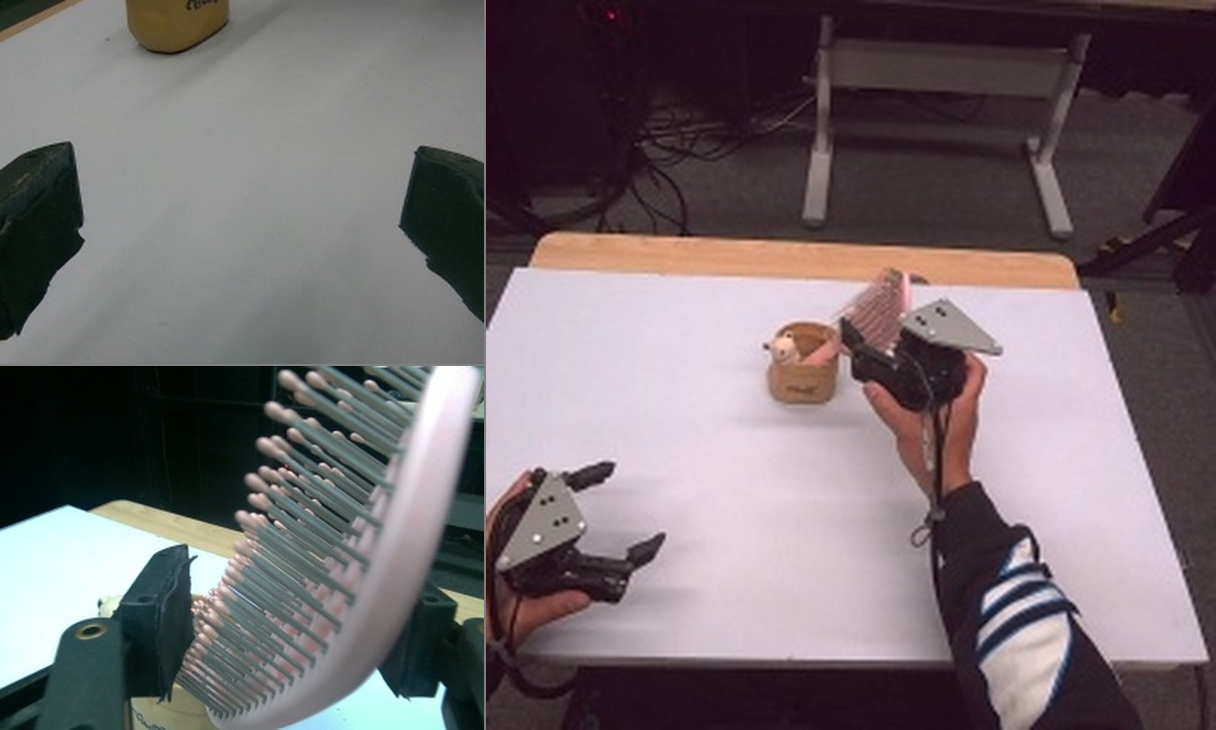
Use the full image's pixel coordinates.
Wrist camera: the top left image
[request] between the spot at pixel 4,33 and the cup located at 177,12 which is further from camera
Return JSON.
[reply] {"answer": "spot at pixel 4,33"}
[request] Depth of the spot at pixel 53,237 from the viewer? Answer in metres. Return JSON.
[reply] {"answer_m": 0.078}
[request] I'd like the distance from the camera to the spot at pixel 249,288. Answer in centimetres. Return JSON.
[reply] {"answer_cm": 14.4}
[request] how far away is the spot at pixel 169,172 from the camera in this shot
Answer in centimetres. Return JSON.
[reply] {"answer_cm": 19.5}
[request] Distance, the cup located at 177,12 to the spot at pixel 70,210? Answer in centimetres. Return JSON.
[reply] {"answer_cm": 21.9}
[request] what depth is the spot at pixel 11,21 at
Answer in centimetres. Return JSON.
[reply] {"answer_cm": 146.0}
